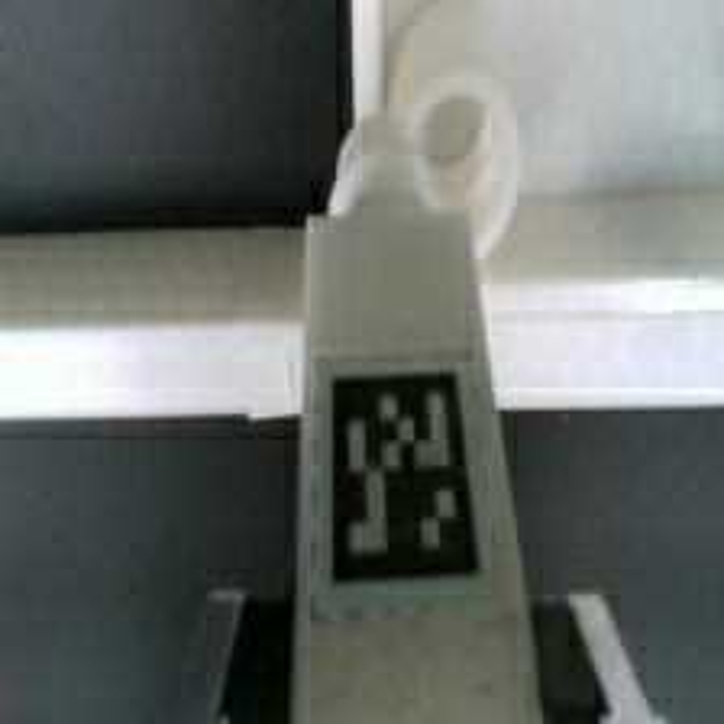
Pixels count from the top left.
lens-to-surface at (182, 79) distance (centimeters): 15
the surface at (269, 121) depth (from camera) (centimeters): 16
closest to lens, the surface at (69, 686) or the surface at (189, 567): surface at (189, 567)
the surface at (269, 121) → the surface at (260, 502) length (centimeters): 10
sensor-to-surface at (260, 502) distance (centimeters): 22
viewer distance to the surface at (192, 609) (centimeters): 25
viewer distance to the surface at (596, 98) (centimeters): 15
